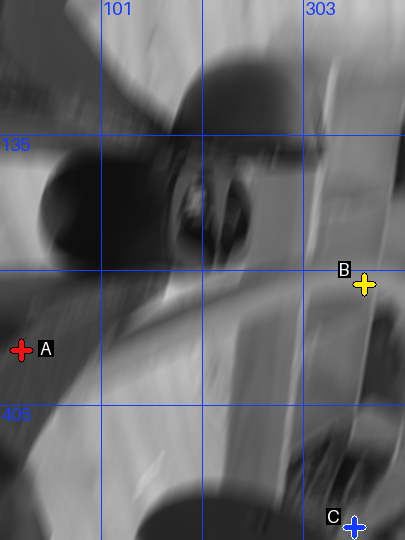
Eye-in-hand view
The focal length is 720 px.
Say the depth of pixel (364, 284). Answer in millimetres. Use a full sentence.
Measured from the camera, pixel (364, 284) is 152 millimetres away.
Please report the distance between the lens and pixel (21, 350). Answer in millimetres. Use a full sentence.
Seen from the camera, pixel (21, 350) lies at a depth of 76 millimetres.
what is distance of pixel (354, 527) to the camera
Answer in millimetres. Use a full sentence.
The distance from the camera to pixel (354, 527) is 644 millimetres.
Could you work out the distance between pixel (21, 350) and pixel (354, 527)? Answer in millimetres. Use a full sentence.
A straight line from pixel (21, 350) to pixel (354, 527) would be 627 millimetres long.
